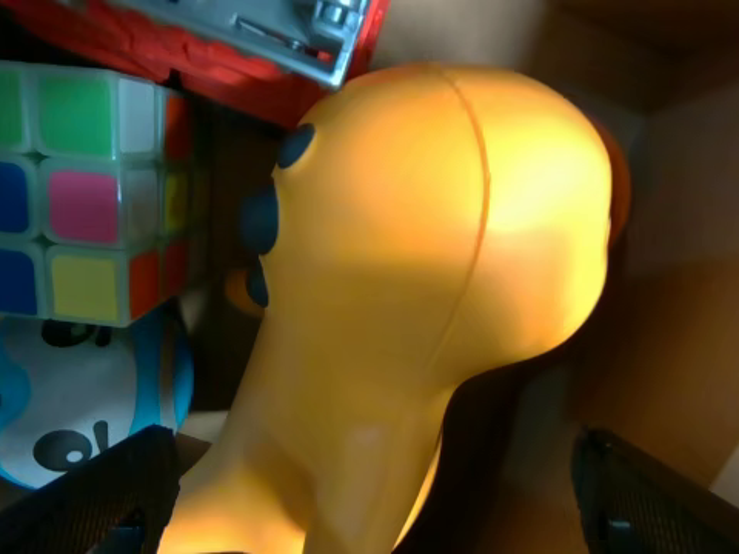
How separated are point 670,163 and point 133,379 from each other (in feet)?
0.500

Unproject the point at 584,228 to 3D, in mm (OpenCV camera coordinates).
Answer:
(36, -8, 85)

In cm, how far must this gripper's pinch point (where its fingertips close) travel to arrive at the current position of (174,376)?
6.8

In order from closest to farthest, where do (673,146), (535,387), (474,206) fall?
(474,206), (673,146), (535,387)

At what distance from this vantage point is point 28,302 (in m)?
0.109

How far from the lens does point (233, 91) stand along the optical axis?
0.115m

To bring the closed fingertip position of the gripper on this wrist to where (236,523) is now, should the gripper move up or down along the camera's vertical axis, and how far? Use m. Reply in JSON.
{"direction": "down", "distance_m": 0.020}

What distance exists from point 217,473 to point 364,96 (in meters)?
0.086

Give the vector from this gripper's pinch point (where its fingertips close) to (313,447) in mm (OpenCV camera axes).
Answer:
(-11, 1, 7)

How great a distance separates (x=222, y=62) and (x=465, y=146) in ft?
0.201

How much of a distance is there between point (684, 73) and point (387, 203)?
11.7 cm

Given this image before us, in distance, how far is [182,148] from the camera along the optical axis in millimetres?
129

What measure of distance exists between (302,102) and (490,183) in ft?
0.182

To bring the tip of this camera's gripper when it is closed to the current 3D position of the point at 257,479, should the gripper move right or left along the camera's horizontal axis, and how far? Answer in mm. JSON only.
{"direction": "left", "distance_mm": 23}

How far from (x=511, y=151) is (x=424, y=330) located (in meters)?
0.033

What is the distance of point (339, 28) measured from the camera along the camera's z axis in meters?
0.091

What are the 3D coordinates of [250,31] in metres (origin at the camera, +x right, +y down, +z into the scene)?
(-0.023, -0.047, 0.095)

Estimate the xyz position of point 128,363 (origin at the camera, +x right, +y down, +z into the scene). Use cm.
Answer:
(-6.1, 2.2, 12.7)

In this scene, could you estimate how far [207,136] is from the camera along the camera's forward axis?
0.479 feet

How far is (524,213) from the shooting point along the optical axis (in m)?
0.081

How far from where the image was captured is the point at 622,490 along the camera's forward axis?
0.078 metres

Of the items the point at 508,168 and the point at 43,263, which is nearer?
the point at 508,168

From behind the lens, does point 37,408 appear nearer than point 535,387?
Yes

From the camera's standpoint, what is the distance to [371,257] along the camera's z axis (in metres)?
0.085

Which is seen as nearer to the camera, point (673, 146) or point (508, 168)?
point (508, 168)

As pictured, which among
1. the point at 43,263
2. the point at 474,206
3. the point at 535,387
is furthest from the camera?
the point at 535,387

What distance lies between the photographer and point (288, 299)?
0.096 meters
